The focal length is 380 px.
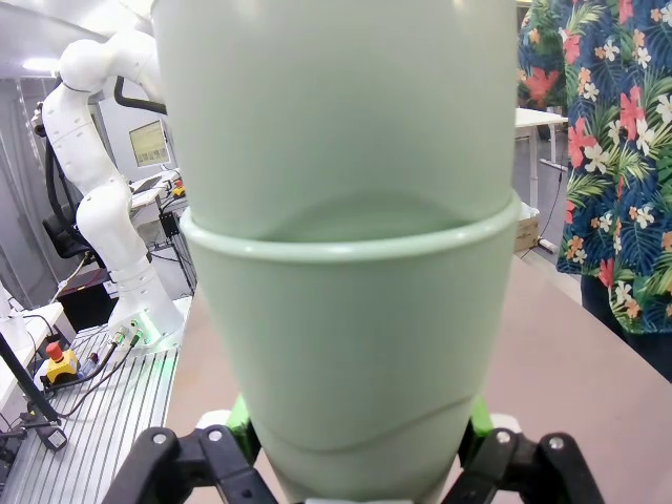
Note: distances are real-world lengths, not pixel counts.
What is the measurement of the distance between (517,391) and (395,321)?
397mm

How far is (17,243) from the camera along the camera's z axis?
2.987 metres

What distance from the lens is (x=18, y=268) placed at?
2.940m

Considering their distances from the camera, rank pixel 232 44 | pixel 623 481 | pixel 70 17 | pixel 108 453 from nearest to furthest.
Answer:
pixel 232 44 < pixel 623 481 < pixel 108 453 < pixel 70 17

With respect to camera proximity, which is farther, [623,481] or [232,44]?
[623,481]

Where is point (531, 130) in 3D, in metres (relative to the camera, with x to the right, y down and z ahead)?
(1.089, -0.749, 1.816)

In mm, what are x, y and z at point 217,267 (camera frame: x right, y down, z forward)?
(-22, 0, 67)

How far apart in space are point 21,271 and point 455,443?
14.651 ft

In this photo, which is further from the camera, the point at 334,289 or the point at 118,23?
the point at 118,23

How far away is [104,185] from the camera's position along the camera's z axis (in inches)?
27.81

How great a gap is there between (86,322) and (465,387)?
8.382 feet

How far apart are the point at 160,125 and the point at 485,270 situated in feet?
10.817

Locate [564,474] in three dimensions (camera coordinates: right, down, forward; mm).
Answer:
(55, 51, 70)

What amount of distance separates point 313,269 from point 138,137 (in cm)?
357.1

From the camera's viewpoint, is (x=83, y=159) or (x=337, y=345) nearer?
(x=337, y=345)

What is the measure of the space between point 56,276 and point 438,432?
4.945 meters

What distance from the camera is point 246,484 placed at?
0.248 ft

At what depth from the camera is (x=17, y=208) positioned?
304.0 cm

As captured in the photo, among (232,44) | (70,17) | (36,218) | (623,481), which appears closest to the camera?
(232,44)

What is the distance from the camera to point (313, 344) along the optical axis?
6.7 centimetres

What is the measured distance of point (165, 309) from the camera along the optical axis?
86.8cm

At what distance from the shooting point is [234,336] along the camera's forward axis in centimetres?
7.5

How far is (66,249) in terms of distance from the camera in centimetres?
253.4
